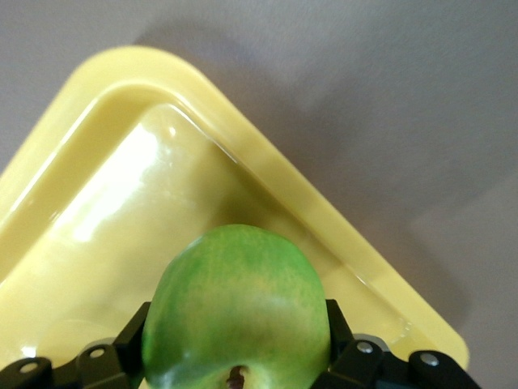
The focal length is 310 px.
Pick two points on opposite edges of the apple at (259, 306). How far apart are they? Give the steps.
Real size ≈ 6.7 cm
Endpoints: (150, 306), (325, 306)
Apparent size = 325 - 150 = 175 px
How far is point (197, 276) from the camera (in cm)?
11.0
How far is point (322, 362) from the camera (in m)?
0.113
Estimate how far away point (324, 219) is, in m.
0.140
